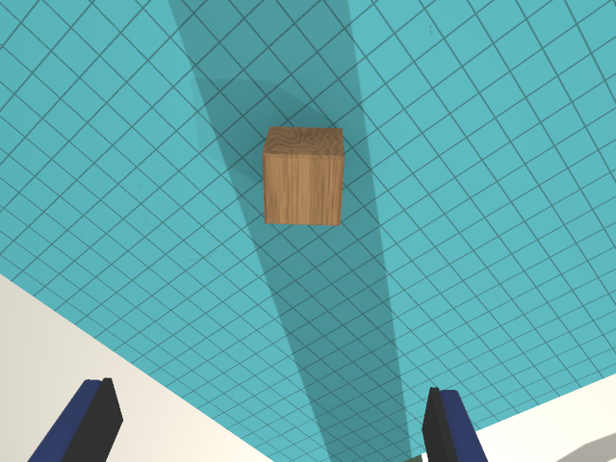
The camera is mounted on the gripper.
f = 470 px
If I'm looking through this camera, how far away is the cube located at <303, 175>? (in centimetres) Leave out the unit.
21.8
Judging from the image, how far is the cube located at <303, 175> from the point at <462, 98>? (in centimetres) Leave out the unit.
8.9
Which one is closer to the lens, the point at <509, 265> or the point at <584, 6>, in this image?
point at <584, 6>
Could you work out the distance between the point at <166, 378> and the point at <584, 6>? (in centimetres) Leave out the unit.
34.1
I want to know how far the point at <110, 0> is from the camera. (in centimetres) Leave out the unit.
21.4
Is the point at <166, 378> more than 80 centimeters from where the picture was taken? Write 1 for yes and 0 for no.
0
